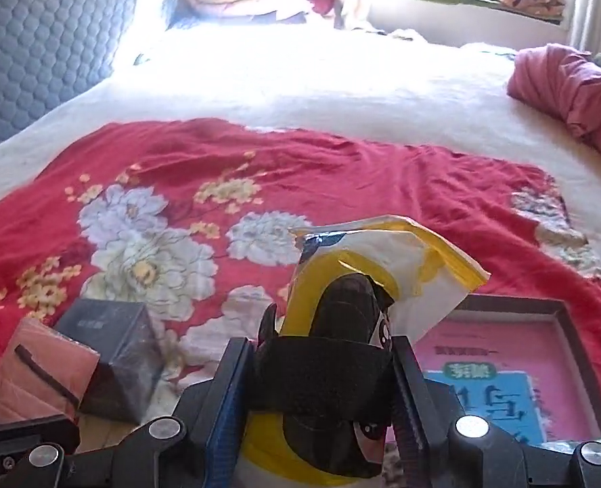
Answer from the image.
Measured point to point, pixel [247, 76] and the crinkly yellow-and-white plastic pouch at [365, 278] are 107.5cm apart.
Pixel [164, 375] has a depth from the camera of 33.9cm.
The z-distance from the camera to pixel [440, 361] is 34.2cm.
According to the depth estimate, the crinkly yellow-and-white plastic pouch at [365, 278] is 10.6cm from the camera.
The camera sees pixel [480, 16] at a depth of 240.9cm.
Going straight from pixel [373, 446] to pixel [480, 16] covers 308.7cm.
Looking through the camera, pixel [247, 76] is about 106.3cm away.
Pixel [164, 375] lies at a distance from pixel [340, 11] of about 253.6cm.
